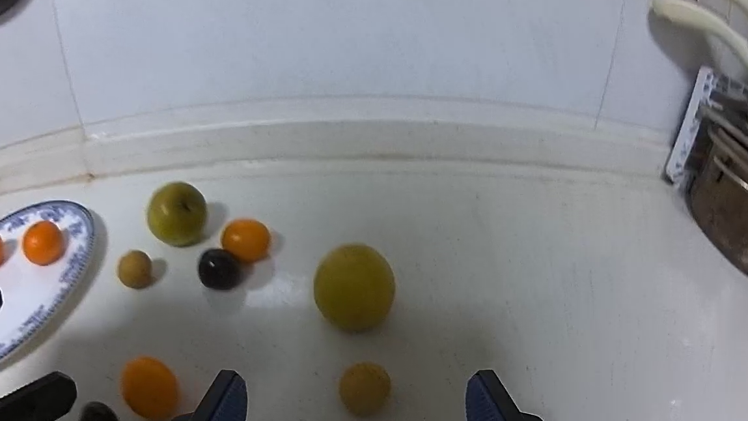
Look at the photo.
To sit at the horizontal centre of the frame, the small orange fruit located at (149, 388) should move right.
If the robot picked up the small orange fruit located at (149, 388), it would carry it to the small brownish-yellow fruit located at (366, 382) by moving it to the right in the frame.
